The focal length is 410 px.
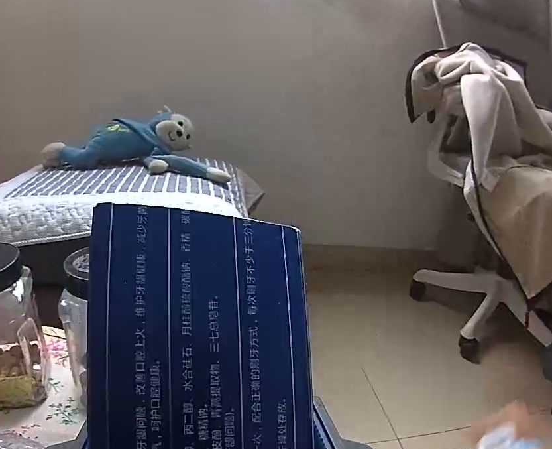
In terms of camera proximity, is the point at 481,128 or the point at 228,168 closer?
the point at 481,128

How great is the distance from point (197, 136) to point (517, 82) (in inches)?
35.69

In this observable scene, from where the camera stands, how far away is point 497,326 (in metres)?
1.154

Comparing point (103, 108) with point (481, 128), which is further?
point (103, 108)

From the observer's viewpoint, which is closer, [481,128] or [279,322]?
[279,322]

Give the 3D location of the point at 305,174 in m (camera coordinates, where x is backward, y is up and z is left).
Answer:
(-1.289, 0.158, -0.093)

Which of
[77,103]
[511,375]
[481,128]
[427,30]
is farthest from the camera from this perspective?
[427,30]

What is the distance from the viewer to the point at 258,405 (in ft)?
0.309

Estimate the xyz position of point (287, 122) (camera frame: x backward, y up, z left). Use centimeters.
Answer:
(-122.5, 31.2, -4.0)

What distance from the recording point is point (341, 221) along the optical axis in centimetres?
136.4

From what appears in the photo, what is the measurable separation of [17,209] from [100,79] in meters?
0.610

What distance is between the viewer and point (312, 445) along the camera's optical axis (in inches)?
3.70

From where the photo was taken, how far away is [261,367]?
98mm

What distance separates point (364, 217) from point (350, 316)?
394 millimetres

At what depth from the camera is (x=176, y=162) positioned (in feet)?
2.764

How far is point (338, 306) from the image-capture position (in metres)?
1.162

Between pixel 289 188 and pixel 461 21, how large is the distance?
2.671 feet

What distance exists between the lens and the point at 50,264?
60.4cm

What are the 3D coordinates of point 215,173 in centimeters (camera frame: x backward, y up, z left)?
(-80.7, 10.3, 11.7)

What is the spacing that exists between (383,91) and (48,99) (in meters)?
1.016

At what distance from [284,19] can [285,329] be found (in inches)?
47.50

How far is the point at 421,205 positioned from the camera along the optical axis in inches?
55.45

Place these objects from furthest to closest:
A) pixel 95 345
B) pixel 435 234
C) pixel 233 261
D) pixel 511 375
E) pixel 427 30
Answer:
pixel 435 234, pixel 427 30, pixel 511 375, pixel 233 261, pixel 95 345
